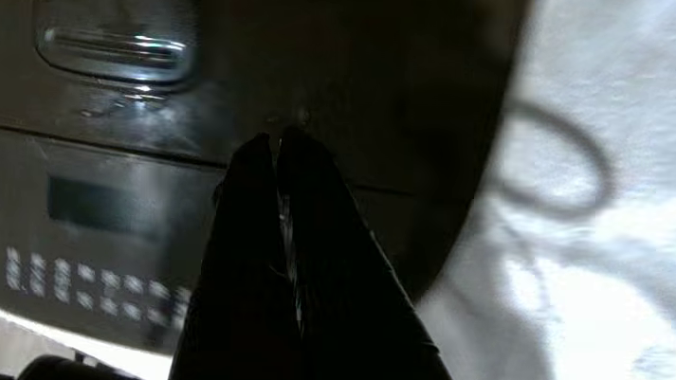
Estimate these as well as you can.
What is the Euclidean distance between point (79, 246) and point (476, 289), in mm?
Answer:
Approx. 256mm
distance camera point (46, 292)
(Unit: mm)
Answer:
Approx. 214mm
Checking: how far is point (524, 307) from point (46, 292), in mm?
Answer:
Approx. 282mm
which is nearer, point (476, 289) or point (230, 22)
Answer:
Point (230, 22)
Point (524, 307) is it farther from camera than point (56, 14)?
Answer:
Yes
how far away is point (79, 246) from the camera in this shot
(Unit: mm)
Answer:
Approx. 207mm
